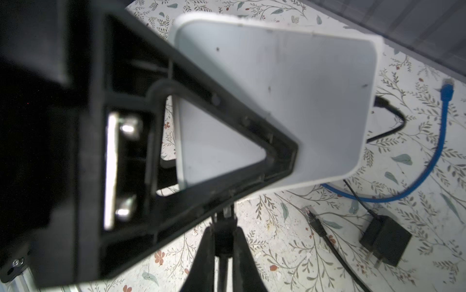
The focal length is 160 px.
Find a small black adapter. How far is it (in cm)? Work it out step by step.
Pixel: (386, 238)
Opposite edges: (375, 256), (396, 222)
Size in pixels = sqrt((396 - 375)**2 + (256 - 222)**2) = 40 px
Real size ~ 5.3 cm
Depth = focal length * real size / size in pixels = 160 * 5.3 / 40 = 21.2 cm
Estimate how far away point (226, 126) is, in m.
0.067
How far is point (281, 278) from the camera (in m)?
0.238
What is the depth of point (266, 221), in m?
0.263
